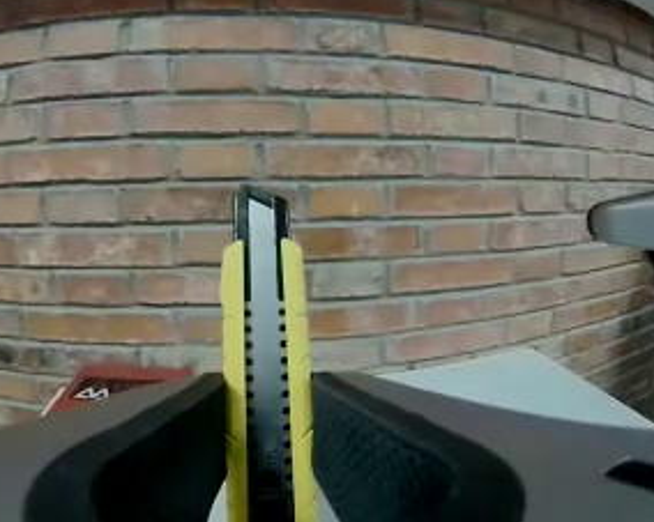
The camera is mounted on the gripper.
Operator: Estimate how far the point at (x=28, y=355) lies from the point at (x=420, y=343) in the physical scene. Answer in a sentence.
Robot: They're about 606 mm apart.
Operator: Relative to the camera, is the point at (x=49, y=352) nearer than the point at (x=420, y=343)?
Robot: yes
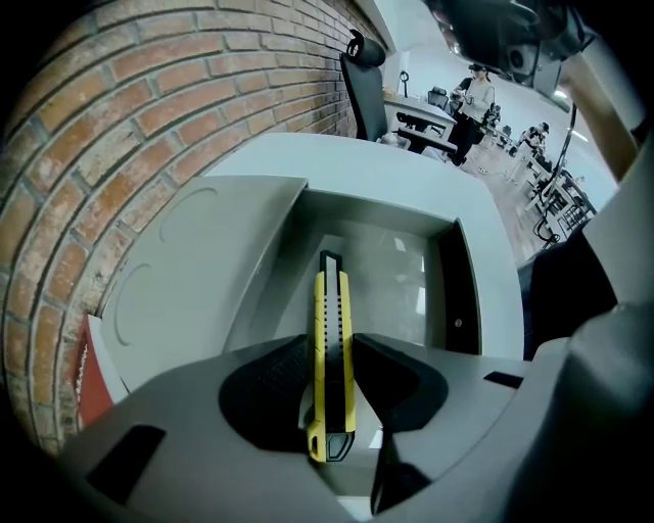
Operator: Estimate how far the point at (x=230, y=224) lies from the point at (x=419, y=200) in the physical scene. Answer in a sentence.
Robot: They're about 232 mm apart.
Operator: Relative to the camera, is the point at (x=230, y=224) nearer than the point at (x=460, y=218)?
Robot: yes
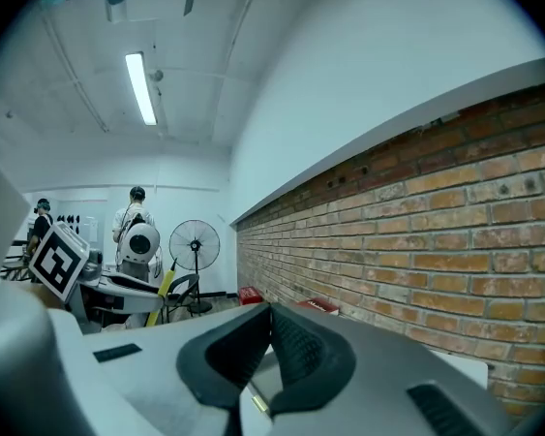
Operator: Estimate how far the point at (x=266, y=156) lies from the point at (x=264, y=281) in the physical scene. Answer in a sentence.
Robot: They're about 1126 mm apart.
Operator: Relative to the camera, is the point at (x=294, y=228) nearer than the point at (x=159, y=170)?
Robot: yes
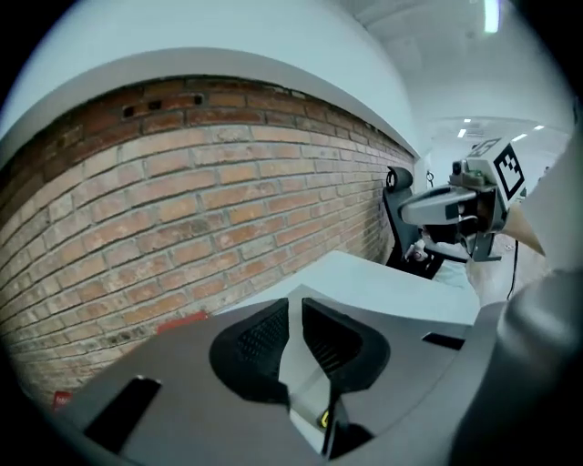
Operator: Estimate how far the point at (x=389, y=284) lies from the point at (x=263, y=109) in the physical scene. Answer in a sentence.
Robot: They're about 689 mm apart.
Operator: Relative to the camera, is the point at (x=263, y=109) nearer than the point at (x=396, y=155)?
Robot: yes
